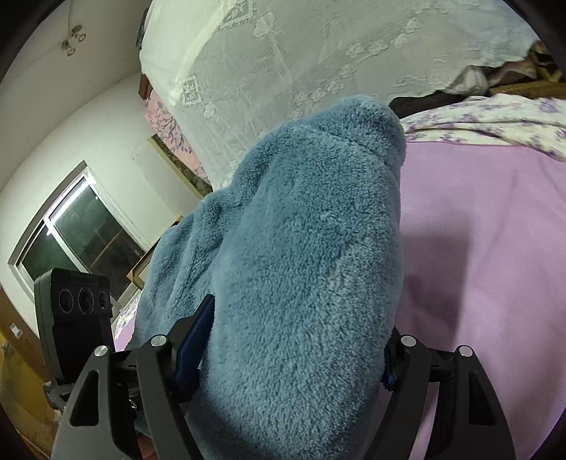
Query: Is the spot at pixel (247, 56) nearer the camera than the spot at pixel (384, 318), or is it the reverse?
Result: The spot at pixel (384, 318).
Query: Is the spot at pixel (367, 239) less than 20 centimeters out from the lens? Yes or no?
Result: Yes.
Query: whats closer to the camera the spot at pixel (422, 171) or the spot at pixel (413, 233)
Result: The spot at pixel (413, 233).
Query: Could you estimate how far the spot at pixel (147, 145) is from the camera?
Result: 136.8 centimeters.
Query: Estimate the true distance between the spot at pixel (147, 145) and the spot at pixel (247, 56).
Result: 133.2 centimeters.
